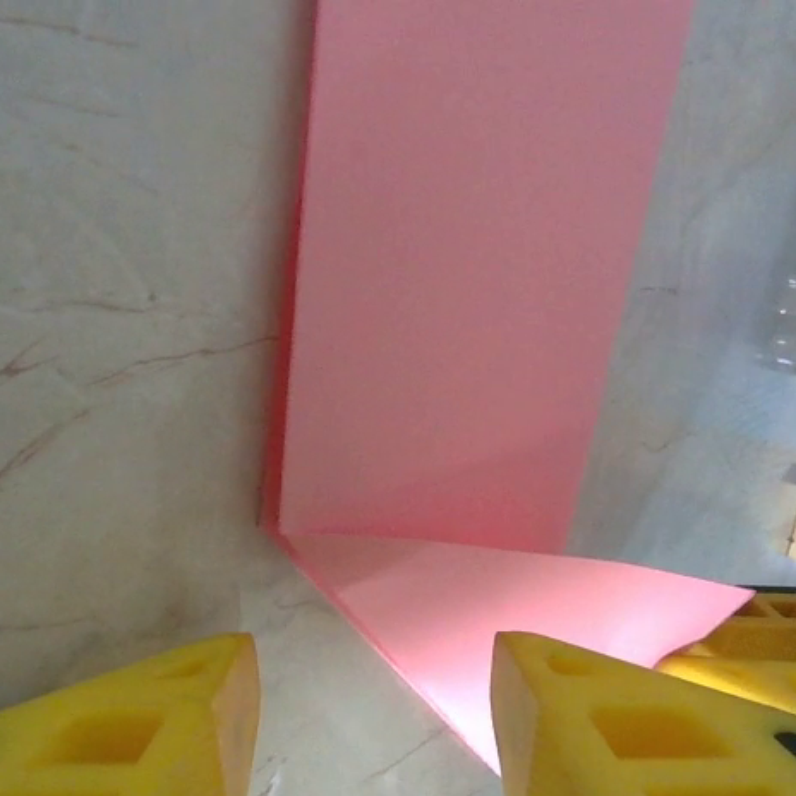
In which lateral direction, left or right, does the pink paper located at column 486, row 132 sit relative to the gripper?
The pink paper located at column 486, row 132? right.
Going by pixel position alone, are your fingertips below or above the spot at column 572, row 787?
The fingertips appear above the spot at column 572, row 787 in the photo.
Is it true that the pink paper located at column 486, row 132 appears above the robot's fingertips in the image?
Yes.
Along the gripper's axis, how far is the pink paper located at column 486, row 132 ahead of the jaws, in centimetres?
5.1 centimetres in the pointing direction.
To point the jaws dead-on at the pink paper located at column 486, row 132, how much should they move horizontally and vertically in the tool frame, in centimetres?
The gripper should go 1.9 centimetres right and 6.5 centimetres up.
